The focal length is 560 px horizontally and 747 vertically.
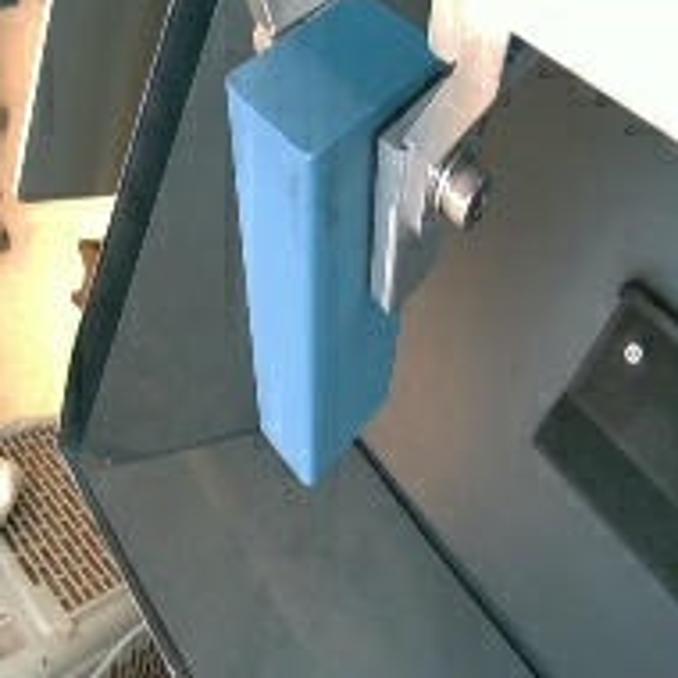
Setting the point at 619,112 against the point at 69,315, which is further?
the point at 69,315

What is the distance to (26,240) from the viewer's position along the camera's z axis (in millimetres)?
2130

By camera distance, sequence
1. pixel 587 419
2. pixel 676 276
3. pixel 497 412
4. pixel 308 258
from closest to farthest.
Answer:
pixel 308 258 → pixel 676 276 → pixel 587 419 → pixel 497 412

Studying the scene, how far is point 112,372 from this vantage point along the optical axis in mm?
482

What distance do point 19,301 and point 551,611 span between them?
7.522 feet

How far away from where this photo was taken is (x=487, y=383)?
44.5 cm

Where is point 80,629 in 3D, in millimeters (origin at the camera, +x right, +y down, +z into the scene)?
(-392, 331, 832)

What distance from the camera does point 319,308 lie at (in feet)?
0.424

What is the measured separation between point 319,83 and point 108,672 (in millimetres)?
947

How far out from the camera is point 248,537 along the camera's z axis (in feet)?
1.591

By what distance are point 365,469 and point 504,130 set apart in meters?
0.244

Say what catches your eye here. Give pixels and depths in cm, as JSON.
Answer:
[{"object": "pale grey-blue long rectangular block", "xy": [319, 219], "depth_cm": 11.2}]

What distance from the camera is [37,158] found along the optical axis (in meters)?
0.401

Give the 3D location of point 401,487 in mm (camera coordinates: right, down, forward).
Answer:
(55, 99, 495)

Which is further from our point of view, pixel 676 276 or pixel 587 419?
pixel 587 419

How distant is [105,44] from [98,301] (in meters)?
0.172

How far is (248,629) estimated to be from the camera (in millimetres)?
456

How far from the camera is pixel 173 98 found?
1.448 feet
